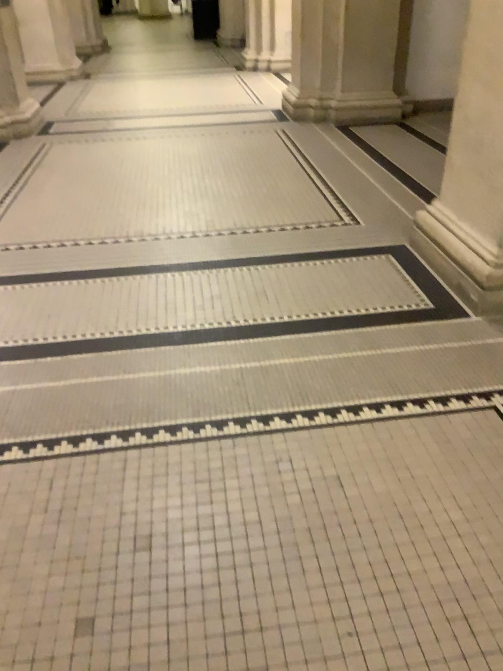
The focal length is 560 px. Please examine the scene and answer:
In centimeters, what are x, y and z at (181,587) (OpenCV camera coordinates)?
(-17, 65, 141)

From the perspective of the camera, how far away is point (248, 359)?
2.27 metres

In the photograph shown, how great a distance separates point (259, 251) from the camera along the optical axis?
317cm

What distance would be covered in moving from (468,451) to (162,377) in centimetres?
113

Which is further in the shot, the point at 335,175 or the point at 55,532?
the point at 335,175

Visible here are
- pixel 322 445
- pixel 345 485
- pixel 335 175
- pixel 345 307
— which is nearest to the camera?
pixel 345 485

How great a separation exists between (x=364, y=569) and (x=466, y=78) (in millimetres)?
2204

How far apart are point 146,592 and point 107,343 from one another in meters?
1.21

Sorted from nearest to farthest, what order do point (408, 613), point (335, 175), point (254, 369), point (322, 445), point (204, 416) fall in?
1. point (408, 613)
2. point (322, 445)
3. point (204, 416)
4. point (254, 369)
5. point (335, 175)

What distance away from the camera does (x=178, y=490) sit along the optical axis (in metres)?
1.69

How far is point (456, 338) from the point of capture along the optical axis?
2352mm

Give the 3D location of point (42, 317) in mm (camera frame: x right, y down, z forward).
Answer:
(-966, -51, 2605)

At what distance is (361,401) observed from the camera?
2010 millimetres

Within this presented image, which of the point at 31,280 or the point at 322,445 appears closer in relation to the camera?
the point at 322,445

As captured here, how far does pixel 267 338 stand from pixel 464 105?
1.42 metres

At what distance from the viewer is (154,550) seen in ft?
4.95

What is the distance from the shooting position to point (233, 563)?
1470 millimetres

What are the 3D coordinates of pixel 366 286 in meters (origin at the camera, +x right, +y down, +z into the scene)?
(0.57, -0.21, 2.78)

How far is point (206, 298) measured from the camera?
2695mm

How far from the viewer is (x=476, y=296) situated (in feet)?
8.19

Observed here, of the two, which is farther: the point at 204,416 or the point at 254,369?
the point at 254,369

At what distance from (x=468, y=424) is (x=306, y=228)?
1.87 m

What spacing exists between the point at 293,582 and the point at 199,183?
3390mm
